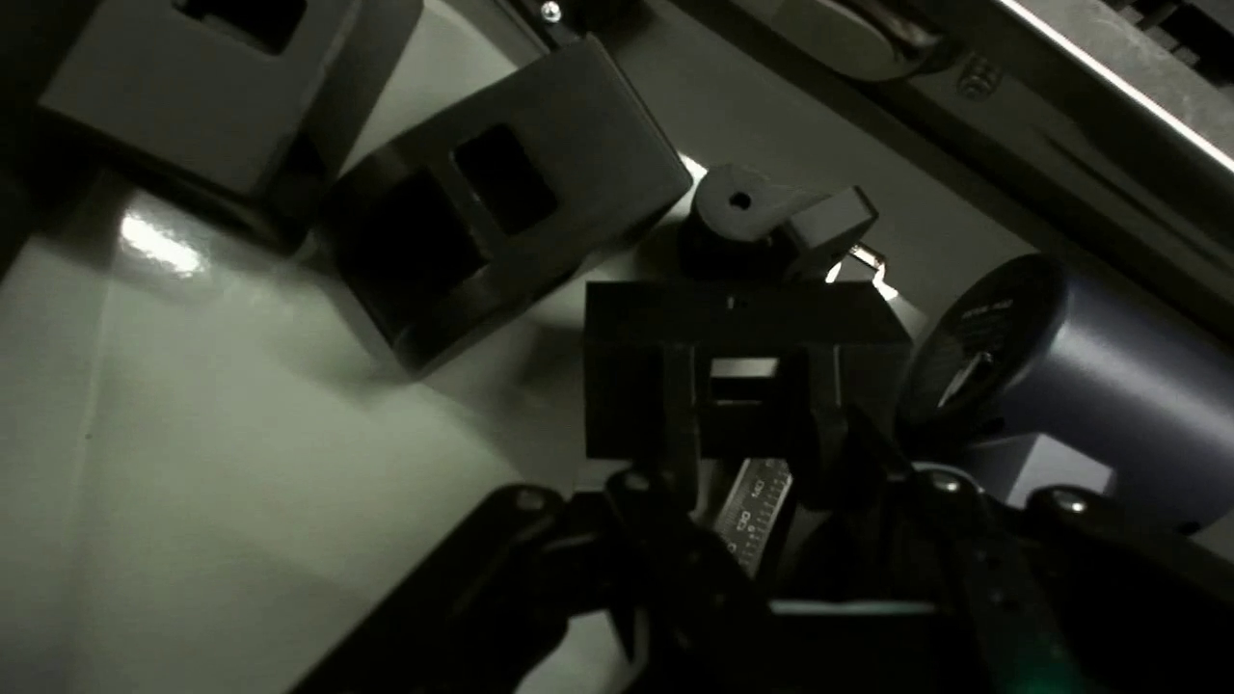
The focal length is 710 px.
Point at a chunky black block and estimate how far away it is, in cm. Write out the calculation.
Location: (588, 145)
Opposite edges: (350, 293), (646, 107)
Size in the image = sqrt((646 - 350)^2 + (293 - 107)^2) = 350 px
Actual size: about 8.6 cm
Depth = focal length * actual size / size in the image = 710 * 8.6 / 350 = 17.4 cm
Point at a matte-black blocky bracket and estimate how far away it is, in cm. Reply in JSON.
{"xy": [746, 314], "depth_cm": 16.0}
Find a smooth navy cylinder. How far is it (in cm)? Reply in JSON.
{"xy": [1128, 385], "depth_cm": 17.7}
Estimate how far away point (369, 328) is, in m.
0.193
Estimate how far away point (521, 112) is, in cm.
16.1
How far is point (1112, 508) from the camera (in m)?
0.117
